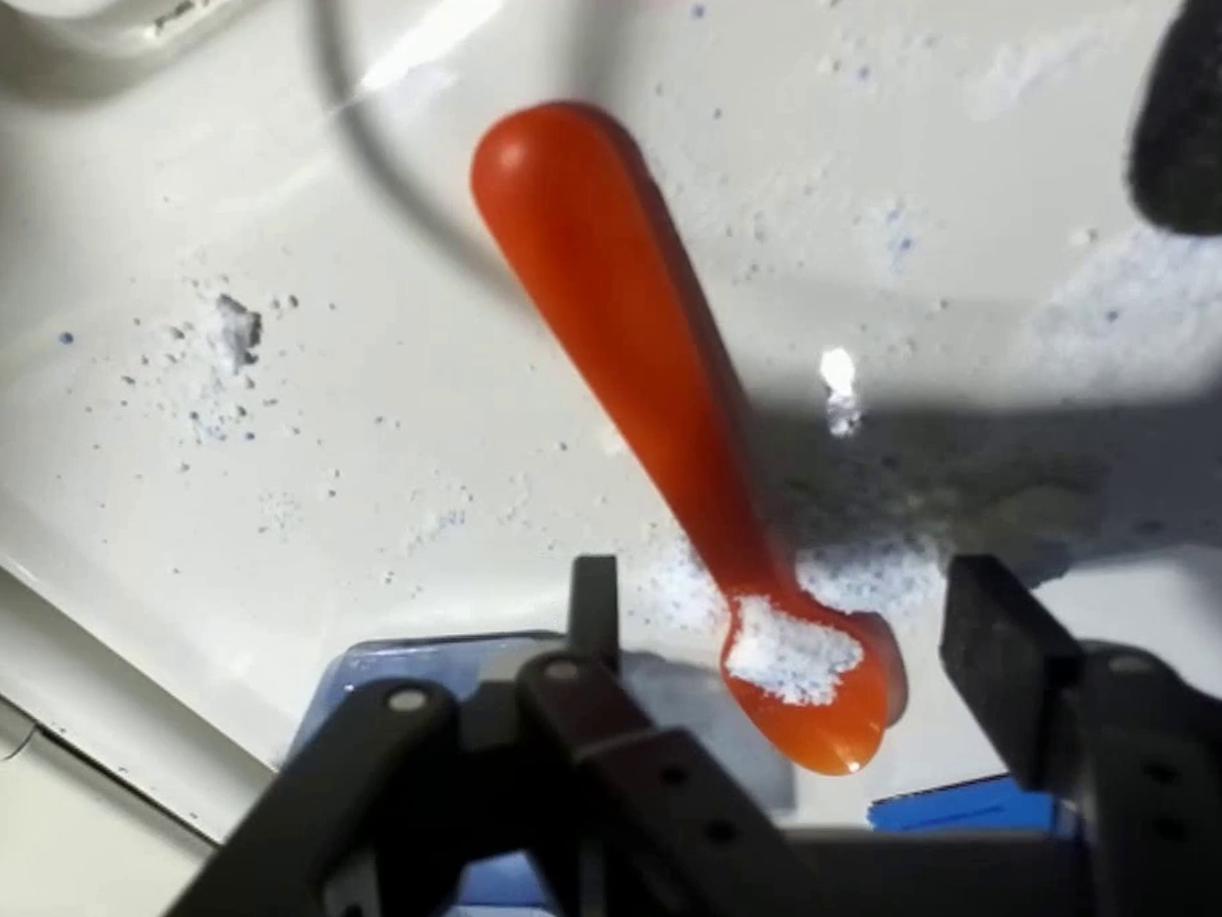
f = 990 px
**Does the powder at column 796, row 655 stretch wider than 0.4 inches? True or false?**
true

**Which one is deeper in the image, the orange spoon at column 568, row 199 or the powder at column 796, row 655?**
The more distant is the powder.

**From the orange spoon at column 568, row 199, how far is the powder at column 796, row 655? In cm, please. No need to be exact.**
Roughly 11 centimetres in a straight line.

